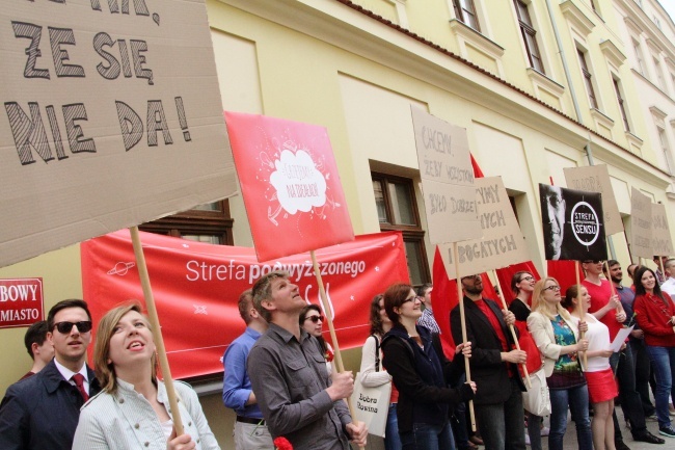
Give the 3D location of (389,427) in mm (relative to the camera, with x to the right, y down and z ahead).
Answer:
(393, 1517, 4660)

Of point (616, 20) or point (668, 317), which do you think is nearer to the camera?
point (668, 317)

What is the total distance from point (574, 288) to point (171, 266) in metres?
3.49

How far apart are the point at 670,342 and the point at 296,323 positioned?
15.8 feet

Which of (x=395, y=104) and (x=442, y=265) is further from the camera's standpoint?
(x=395, y=104)

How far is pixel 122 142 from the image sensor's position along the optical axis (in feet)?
6.38

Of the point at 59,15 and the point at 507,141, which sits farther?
the point at 507,141

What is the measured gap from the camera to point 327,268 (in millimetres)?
4863

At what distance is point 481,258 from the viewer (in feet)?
15.9

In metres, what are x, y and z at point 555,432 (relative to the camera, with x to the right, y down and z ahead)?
(1.63, 1.56, 4.66)

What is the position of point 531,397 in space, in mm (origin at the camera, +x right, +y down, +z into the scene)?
(1385, 1233, 4449)

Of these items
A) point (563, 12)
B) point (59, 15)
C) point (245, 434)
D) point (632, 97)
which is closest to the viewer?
point (59, 15)

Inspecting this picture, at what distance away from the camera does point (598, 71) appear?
1518 cm

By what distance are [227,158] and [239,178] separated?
1100mm

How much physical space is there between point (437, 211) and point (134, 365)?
252cm

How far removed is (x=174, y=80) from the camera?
85.3 inches

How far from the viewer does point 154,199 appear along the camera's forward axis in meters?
1.98

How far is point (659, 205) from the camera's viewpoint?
8.65 m

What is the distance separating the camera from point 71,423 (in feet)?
8.51

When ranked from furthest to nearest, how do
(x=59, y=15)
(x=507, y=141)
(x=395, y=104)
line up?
(x=507, y=141) > (x=395, y=104) > (x=59, y=15)

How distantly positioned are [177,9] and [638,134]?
17.1 meters

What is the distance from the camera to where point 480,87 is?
8984 millimetres

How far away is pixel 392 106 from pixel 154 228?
11.9 feet
